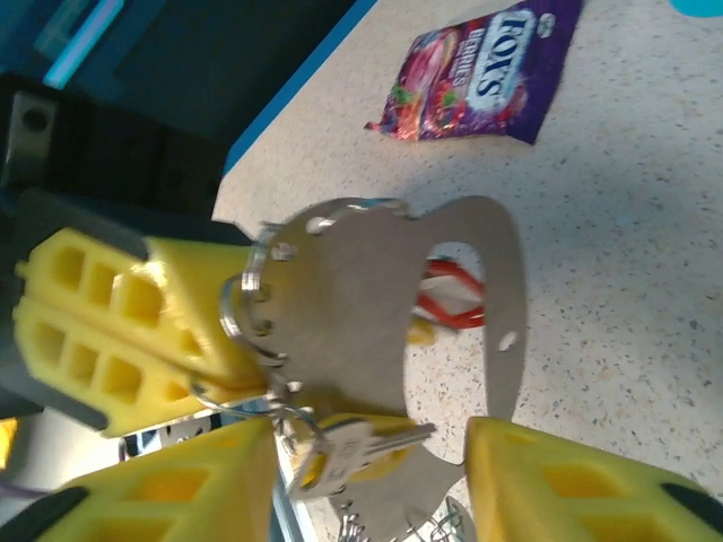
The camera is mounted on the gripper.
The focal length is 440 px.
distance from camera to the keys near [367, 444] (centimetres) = 10
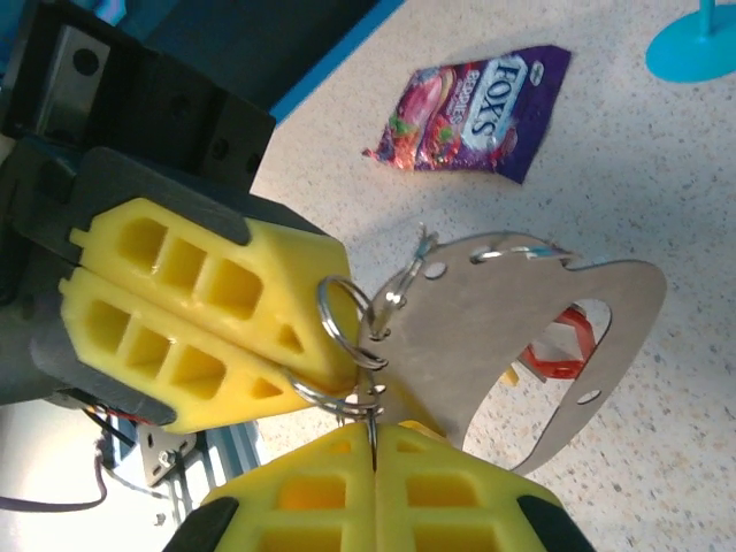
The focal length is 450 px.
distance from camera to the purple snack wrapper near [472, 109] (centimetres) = 38
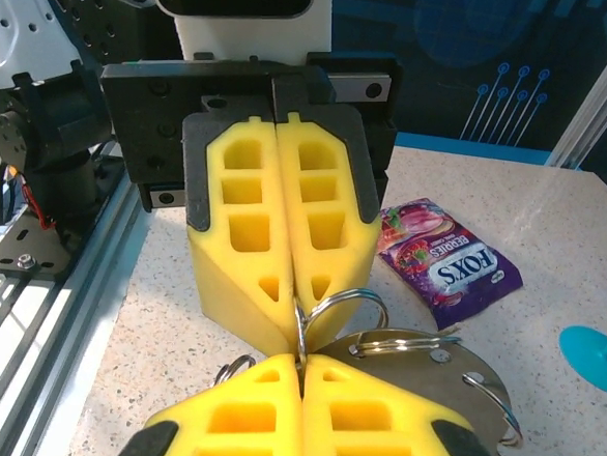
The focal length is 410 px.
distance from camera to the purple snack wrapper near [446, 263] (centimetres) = 42
